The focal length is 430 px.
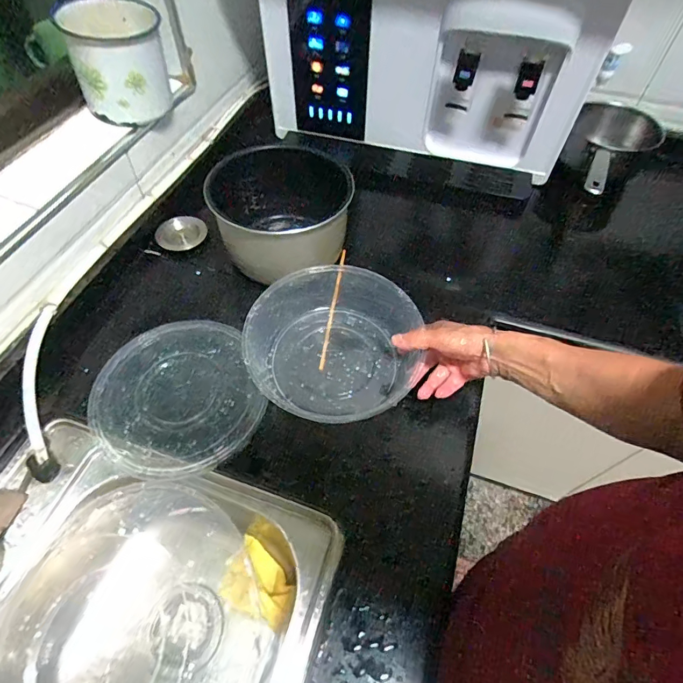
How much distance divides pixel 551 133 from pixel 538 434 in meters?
0.616

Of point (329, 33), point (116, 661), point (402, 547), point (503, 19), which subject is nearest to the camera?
point (402, 547)

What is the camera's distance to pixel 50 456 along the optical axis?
541 mm

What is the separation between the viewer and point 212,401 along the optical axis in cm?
56.3

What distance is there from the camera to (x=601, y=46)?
0.703m

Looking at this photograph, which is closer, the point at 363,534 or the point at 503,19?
the point at 363,534

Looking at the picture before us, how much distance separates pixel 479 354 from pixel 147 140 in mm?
606

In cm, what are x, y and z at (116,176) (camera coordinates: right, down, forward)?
(-34.6, -25.4, 65.4)

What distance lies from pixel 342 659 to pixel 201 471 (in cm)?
25.6

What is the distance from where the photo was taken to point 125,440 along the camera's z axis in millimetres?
533

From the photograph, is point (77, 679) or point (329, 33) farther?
point (329, 33)

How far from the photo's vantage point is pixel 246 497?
530 millimetres

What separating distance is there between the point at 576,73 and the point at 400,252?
0.467m

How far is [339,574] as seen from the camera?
0.474m

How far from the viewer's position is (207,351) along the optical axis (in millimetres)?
605

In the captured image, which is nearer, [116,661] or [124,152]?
[116,661]

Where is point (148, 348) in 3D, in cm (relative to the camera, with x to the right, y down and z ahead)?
(-27.1, 0.9, 59.8)

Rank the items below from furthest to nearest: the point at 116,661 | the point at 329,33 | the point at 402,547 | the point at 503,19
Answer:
1. the point at 329,33
2. the point at 503,19
3. the point at 116,661
4. the point at 402,547

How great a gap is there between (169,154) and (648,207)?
2.982 ft

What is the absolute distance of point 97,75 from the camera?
585 millimetres

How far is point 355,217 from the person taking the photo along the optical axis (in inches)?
38.36

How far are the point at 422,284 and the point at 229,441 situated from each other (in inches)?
28.14

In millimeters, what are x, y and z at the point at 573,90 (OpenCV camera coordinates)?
(389, -420, 712)
